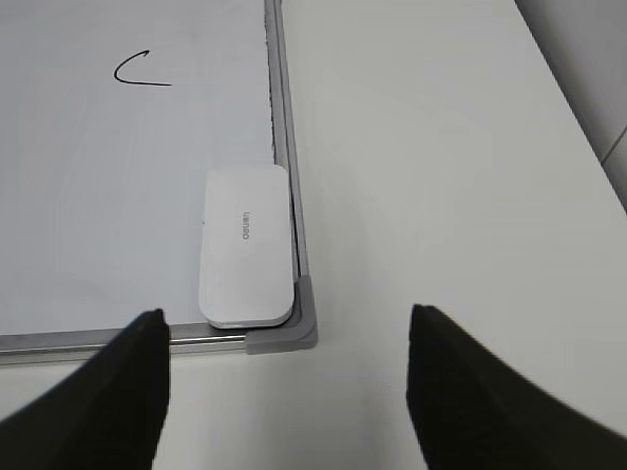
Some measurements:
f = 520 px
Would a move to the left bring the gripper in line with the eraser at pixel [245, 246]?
Yes
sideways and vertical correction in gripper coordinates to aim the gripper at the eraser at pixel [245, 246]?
It's 24mm left and 81mm down in the gripper's frame.
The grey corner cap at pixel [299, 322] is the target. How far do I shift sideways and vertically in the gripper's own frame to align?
The gripper should go 11mm right and 112mm down.
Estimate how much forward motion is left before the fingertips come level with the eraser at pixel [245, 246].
The eraser at pixel [245, 246]: 221mm.
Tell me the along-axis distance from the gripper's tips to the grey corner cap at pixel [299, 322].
I'd say 174mm.
